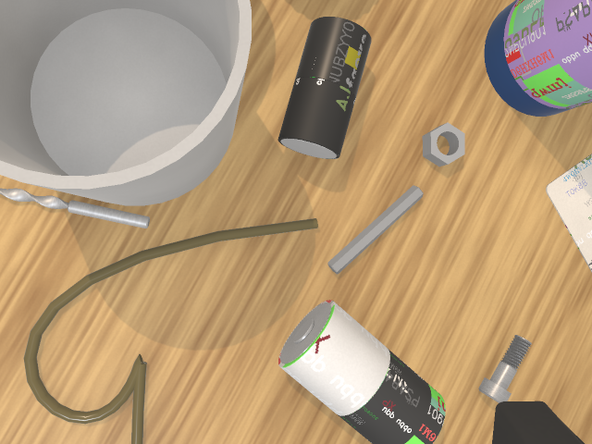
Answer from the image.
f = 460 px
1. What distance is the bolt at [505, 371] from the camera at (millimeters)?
I'd estimate 206 millimeters.
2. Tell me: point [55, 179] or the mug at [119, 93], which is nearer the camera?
Point [55, 179] is in front.
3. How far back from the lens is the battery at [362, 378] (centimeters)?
Roughly 17.0 centimeters from the viewpoint.
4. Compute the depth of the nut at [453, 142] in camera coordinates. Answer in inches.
Close to 8.2 inches.
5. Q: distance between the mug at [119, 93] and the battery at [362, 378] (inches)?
5.7 inches or so.
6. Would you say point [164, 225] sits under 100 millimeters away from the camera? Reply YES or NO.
NO
